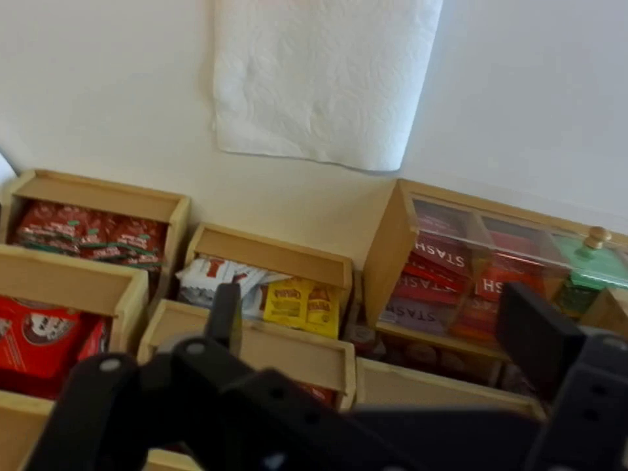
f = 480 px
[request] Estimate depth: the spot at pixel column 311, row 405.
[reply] 0.088 m
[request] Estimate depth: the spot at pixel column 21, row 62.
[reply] 0.421 m
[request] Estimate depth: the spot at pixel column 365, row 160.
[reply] 0.451 m
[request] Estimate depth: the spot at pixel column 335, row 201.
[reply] 0.479 m
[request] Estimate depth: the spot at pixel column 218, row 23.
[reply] 0.393 m
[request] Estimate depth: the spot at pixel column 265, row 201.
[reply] 0.484 m
